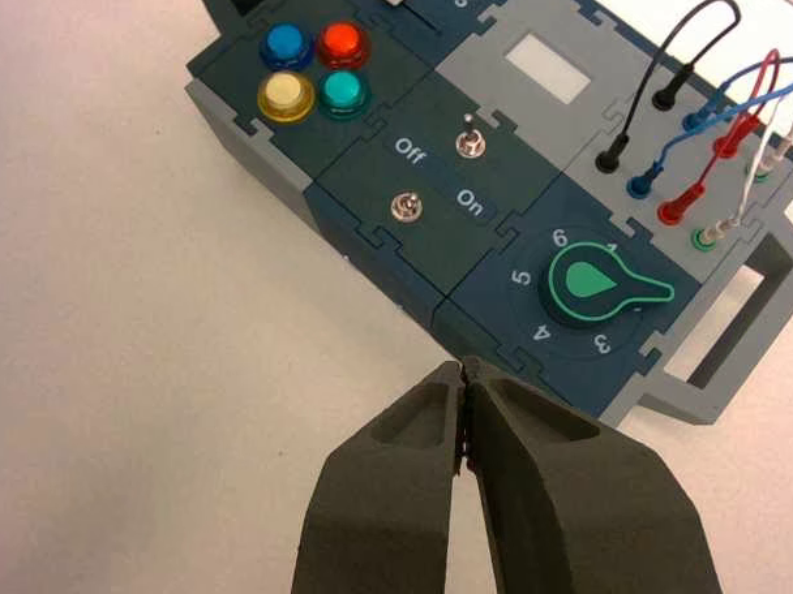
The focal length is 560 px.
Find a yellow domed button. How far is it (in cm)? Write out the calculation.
Position in the image: (286, 93)
Edge pixels: (258, 96), (314, 96)
Span in the image = 314 - 258 = 56 px
True span: about 3.2 cm
Distance = focal length * true span / span in the image = 560 * 3.2 / 56 = 32.0 cm
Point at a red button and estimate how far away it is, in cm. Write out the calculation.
Position in the image: (343, 43)
Edge pixels: (318, 45), (368, 45)
Span in the image = 368 - 318 = 50 px
True span: about 2.9 cm
Distance = focal length * true span / span in the image = 560 * 2.9 / 50 = 32.5 cm
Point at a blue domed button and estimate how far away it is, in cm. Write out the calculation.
Position in the image: (286, 46)
Edge pixels: (261, 46), (311, 46)
Span in the image = 311 - 261 = 50 px
True span: about 2.9 cm
Distance = focal length * true span / span in the image = 560 * 2.9 / 50 = 32.5 cm
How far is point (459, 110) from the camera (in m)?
0.33
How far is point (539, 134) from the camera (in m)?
0.32
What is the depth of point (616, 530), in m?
0.07
